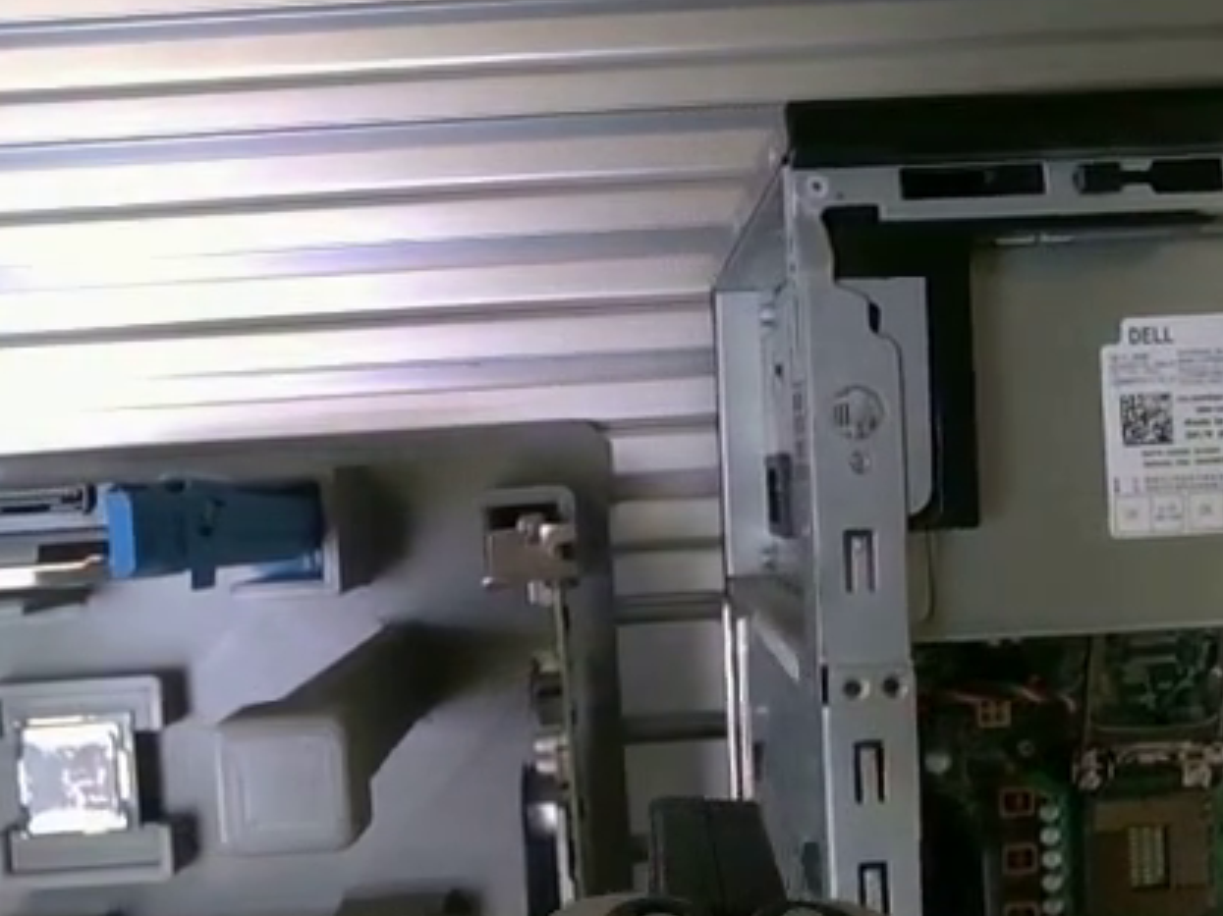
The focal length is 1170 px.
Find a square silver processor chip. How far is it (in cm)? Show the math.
Location: (75, 758)
Edges: (19, 776), (137, 776)
Apparent span = 137 - 19 = 118 px
Physical span ≈ 3.7 cm
Distance = focal length × physical span / apparent span = 1170 × 3.7 / 118 = 36.7 cm
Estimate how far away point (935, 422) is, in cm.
21.0
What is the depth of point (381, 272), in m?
0.38
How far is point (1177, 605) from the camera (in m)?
0.22
